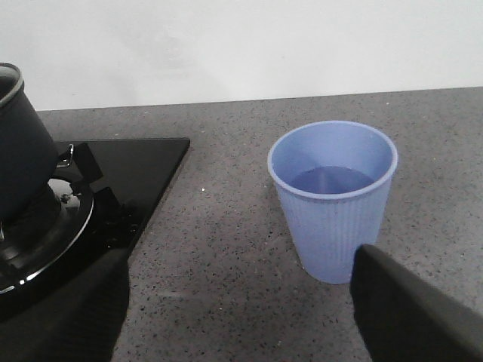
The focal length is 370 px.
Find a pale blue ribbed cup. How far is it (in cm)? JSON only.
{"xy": [329, 224], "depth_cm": 23.1}
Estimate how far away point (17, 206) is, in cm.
32.2
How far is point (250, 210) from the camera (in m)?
0.37
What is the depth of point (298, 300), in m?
0.29
